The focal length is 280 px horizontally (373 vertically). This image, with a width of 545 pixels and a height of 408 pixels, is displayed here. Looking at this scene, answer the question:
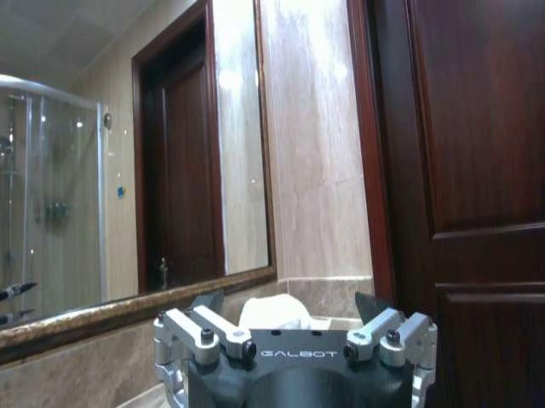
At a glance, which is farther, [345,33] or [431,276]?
[345,33]

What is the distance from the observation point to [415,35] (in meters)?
1.075

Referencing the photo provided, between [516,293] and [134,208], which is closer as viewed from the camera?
[516,293]

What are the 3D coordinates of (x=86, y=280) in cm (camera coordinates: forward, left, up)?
(212.9, 145.9, -42.5)

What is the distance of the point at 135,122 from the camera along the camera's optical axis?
1888 mm

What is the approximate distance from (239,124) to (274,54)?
0.307 meters

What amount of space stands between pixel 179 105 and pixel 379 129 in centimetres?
132.6

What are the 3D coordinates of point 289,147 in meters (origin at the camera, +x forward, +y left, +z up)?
(1.263, -0.061, 0.203)

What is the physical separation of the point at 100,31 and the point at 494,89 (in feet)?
7.801

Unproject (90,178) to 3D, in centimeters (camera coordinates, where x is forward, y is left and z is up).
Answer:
(212.5, 142.2, 16.1)

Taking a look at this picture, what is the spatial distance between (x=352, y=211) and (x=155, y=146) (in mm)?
1457

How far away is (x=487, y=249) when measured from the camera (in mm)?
928

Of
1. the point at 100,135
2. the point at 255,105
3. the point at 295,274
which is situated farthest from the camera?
the point at 100,135

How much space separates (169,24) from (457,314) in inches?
74.75

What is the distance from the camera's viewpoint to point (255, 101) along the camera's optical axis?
135.3 centimetres

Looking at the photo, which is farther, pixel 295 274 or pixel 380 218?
pixel 295 274

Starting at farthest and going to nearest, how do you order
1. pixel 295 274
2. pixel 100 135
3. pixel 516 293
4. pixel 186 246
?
pixel 100 135
pixel 186 246
pixel 295 274
pixel 516 293

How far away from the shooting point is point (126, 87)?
1985mm

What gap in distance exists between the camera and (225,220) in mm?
1447

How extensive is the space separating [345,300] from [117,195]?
171.7 cm

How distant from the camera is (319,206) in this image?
1169 millimetres

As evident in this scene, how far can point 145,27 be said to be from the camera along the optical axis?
187.6 centimetres

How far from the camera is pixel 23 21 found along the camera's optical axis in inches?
73.09
